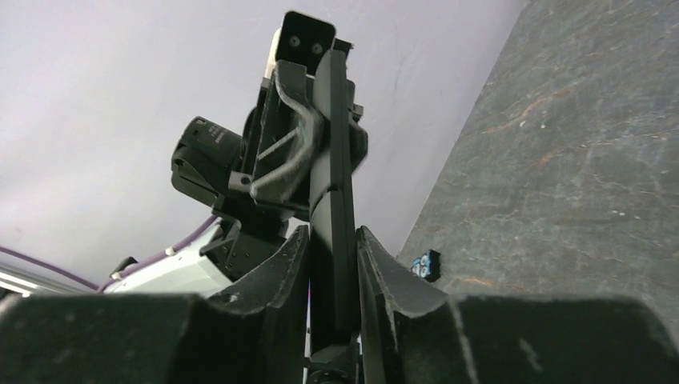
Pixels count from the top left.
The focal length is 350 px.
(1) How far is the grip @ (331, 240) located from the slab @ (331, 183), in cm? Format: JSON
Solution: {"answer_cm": 2.4}
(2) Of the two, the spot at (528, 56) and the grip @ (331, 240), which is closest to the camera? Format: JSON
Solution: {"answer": "grip @ (331, 240)"}
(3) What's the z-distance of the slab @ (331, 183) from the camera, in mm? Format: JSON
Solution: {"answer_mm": 137}
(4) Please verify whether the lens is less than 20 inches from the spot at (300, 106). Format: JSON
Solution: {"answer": true}
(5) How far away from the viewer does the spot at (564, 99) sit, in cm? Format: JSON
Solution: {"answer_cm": 43.5}
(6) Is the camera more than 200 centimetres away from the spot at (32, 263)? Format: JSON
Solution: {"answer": false}
